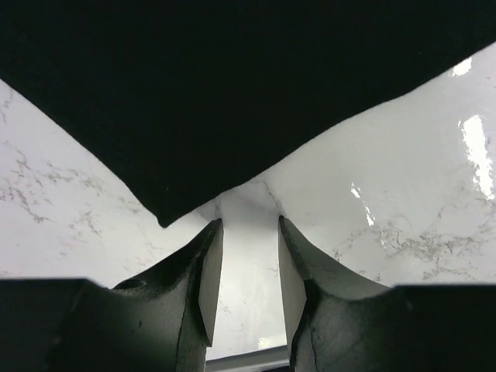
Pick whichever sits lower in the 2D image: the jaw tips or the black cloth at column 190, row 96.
The jaw tips.
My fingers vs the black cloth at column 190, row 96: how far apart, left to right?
Left by 2.1 cm.
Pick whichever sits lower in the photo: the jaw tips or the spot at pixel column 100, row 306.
The spot at pixel column 100, row 306.
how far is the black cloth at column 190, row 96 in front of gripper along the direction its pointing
1.4 cm.
